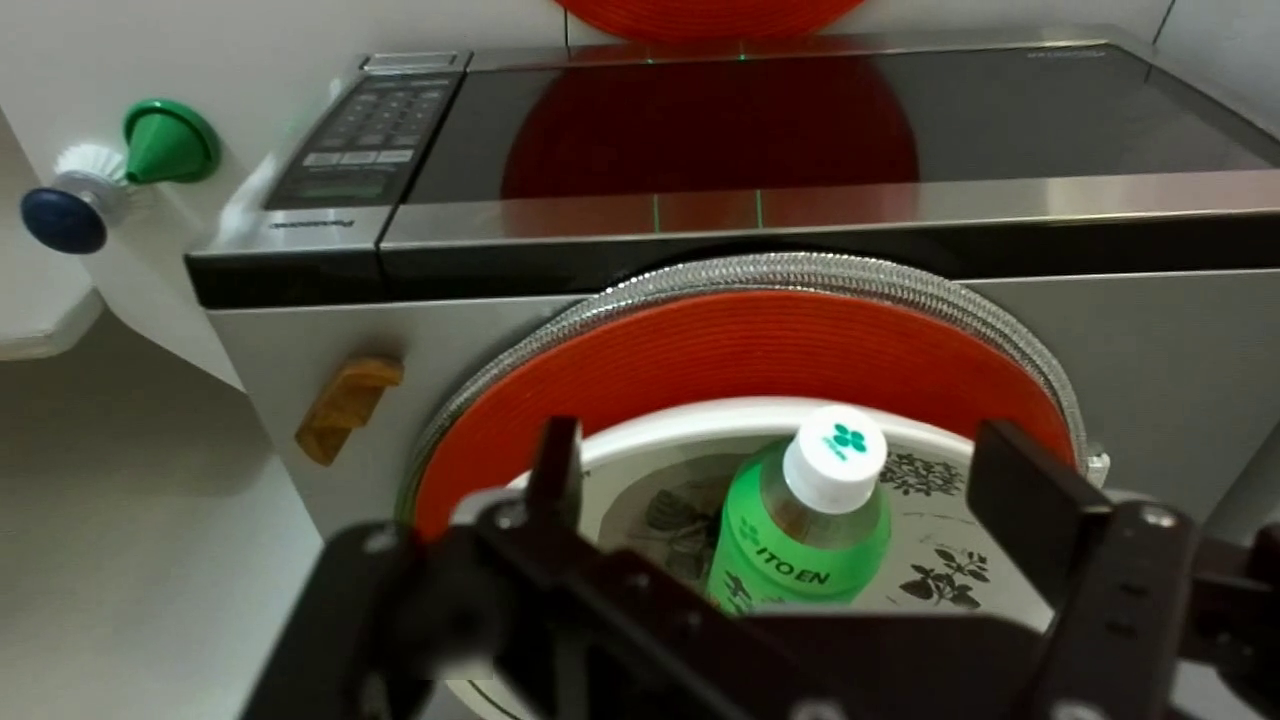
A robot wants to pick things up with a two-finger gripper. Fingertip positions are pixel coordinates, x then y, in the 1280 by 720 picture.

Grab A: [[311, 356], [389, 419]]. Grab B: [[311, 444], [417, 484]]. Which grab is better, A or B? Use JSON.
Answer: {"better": "A", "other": "slips"}

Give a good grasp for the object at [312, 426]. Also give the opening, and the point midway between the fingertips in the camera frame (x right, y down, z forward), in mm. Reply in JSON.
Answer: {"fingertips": [[306, 371], [391, 417]], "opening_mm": 46, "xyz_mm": [-145, 17, 365]}

